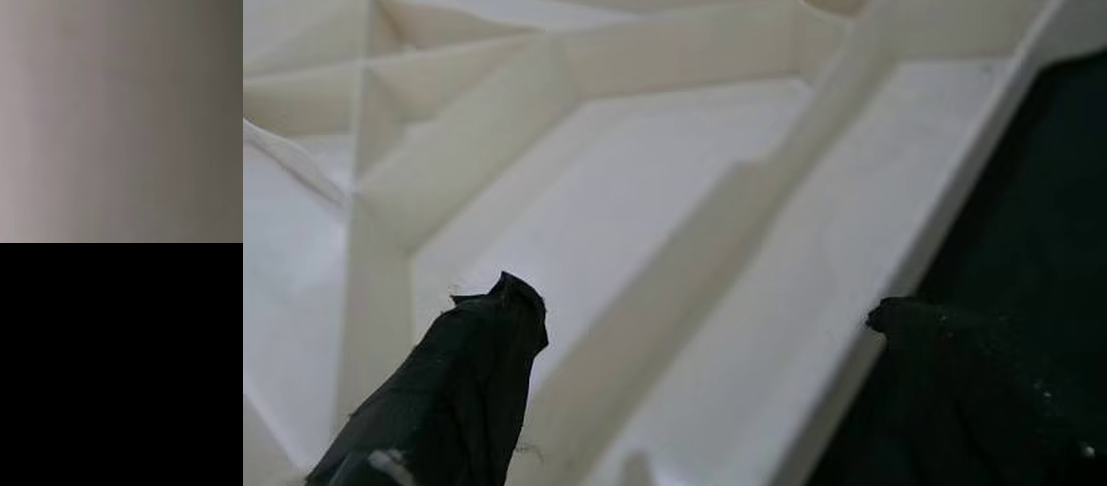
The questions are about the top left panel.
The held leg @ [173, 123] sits 4.9cm from the camera.
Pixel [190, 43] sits 4.6cm from the camera.
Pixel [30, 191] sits 5.5cm from the camera.
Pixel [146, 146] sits 5.0cm from the camera.
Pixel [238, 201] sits 5.2cm from the camera.
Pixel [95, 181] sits 5.2cm from the camera.
